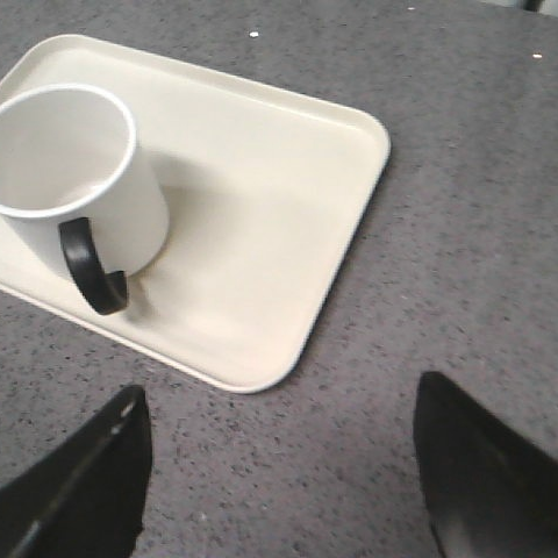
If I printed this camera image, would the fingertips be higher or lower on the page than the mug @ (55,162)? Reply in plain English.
In the camera image, the fingertips appear lower than the mug @ (55,162).
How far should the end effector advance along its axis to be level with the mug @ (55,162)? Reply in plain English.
Along where the gripper points, the separation between its tips and the mug @ (55,162) is 27.5 cm.
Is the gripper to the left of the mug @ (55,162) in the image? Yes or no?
no
